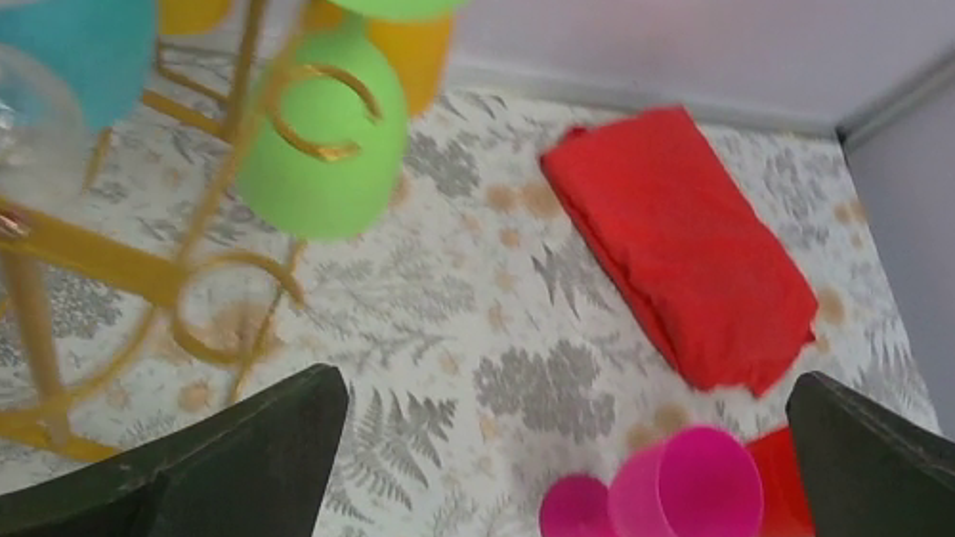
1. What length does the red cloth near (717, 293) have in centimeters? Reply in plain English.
30.4 cm or so.
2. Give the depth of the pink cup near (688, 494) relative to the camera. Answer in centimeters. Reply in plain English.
About 52.3 cm from the camera.
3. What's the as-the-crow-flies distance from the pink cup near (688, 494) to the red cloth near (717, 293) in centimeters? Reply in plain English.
About 23.8 cm, straight-line.
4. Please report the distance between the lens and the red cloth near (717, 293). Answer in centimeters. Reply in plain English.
70.8 cm.
